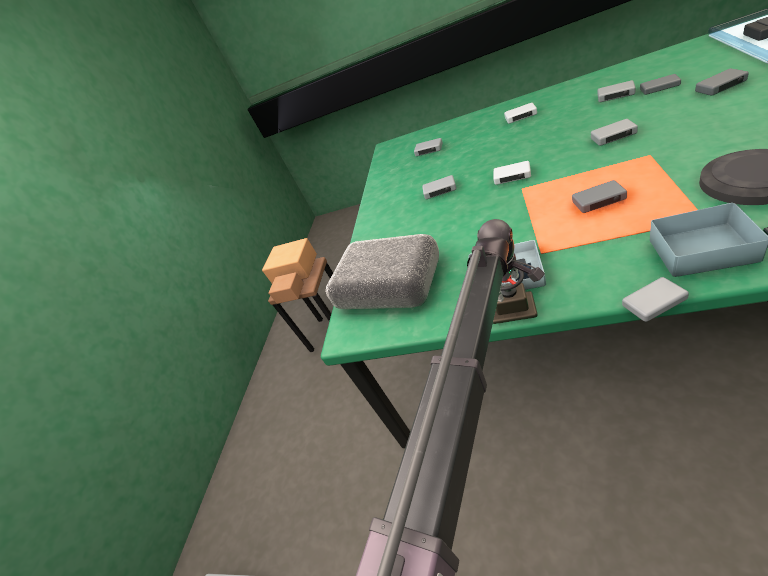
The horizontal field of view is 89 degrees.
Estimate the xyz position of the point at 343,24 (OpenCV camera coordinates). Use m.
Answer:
(-0.284, -1.848, 2.747)

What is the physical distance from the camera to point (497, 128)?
2069 millimetres

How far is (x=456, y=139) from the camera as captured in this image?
2154 millimetres

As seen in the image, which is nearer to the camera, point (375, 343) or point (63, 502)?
point (375, 343)

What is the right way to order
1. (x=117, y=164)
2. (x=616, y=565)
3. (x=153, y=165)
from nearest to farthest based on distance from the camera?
(x=616, y=565)
(x=117, y=164)
(x=153, y=165)

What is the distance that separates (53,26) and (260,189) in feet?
4.816

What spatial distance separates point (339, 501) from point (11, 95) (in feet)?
7.094

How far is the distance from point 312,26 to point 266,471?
2.899 meters

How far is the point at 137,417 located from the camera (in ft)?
5.868

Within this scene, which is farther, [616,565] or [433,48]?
[433,48]

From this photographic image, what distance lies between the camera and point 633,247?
1.179 meters

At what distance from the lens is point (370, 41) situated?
2.802 m

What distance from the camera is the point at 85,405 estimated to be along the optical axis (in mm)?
1594

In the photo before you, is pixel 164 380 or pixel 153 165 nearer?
pixel 164 380

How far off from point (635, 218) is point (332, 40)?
250.7 cm

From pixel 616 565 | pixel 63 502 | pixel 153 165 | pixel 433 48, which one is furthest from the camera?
pixel 433 48

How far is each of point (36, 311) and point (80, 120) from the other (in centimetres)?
92.1

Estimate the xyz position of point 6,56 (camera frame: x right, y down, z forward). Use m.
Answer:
(-1.514, -0.929, 1.571)

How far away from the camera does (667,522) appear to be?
130.8 centimetres

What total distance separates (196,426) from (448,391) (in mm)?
1929

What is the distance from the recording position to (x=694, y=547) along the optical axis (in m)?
1.242

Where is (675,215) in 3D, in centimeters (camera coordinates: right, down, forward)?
(82.7, -20.6, 111.0)

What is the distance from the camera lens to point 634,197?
1.320 m
